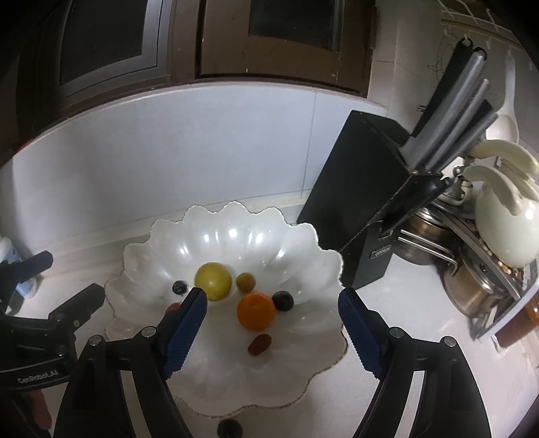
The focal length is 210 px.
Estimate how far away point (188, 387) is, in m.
0.143
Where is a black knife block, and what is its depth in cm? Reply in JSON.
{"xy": [366, 190], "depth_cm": 21.0}
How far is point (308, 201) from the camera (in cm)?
33.5
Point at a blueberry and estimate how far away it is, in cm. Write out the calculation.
Location: (283, 302)
Opposite edges: (279, 291), (287, 311)
Span in the image = √((287 - 279)² + (311 - 291)²) = 22 px
Physical span ≈ 2.6 cm
Distance = focal length × physical span / span in the image = 210 × 2.6 / 22 = 24.8 cm
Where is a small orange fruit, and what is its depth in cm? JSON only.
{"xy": [257, 311], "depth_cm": 21.6}
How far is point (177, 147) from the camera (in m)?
0.248
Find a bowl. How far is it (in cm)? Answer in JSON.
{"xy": [219, 379], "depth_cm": 17.0}
